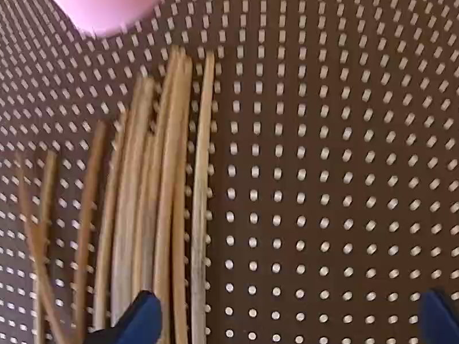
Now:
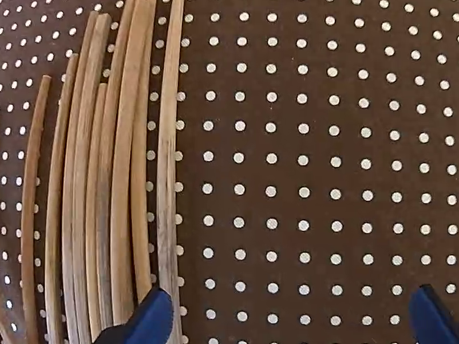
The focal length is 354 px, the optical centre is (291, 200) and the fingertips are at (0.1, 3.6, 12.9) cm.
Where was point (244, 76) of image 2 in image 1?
[261, 134]
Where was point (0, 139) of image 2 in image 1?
[61, 170]
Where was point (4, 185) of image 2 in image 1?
[63, 207]
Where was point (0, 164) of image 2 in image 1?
[60, 190]
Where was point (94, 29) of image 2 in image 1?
[142, 90]
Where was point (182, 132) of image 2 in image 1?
[213, 175]
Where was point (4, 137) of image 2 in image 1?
[64, 169]
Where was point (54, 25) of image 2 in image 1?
[106, 81]
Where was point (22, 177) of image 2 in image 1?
[80, 202]
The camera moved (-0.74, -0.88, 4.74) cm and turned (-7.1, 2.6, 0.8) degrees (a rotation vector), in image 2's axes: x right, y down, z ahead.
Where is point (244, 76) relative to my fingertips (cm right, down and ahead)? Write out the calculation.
Match in image 1: (261, 134)
Lens distortion: too large to triangulate
Estimated depth ≈ 13.5 cm
Right of the camera ≈ -1.9 cm
Down from the camera ≈ -5.0 cm
From the fingertips = (right, down, depth) - fingertips = (-1.9, -5.0, 13.5) - (0.1, 3.6, 12.9) = (-2.0, -8.6, 0.6) cm
Between the fingers? no
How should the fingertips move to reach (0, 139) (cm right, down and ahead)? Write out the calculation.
Match in image 1: (61, 170)
Lens distortion: too large to triangulate
Estimated depth ≈ 13.6 cm
Right of the camera ≈ -15.2 cm
Down from the camera ≈ -3.2 cm
From the fingertips = (right, down, depth) - fingertips = (-15.2, -3.2, 13.6) - (0.1, 3.6, 12.9) = (-15.3, -6.8, 0.7) cm
Between the fingers? no
